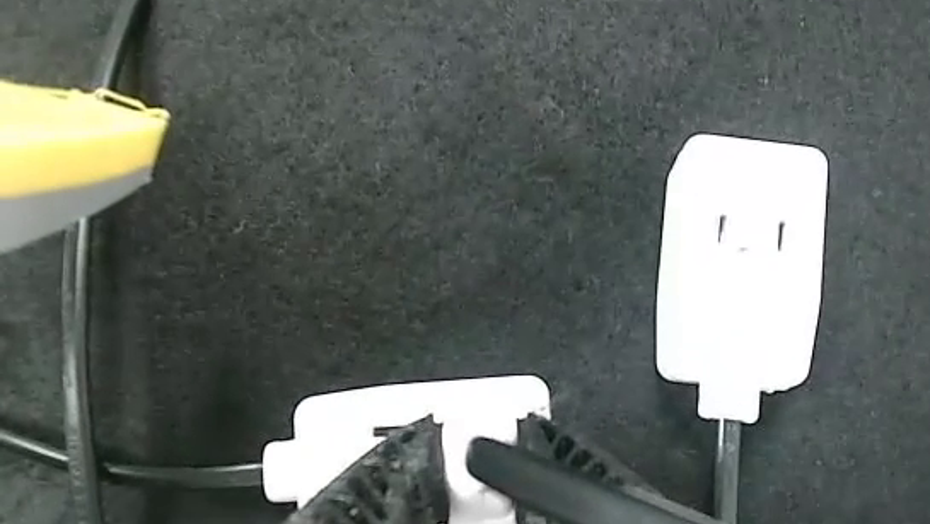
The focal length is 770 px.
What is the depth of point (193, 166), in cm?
16.9
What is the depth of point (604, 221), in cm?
17.1
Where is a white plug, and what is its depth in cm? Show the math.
Location: (744, 203)
Edge pixels: (728, 419), (751, 140)
Size in pixels = √((751 - 728)² + (419 - 140)²) = 280 px
Physical size ≈ 5.6 cm
Distance from the camera = focal length · physical size / size in pixels = 770 · 5.6 / 280 = 15.4 cm
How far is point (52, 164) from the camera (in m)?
0.102
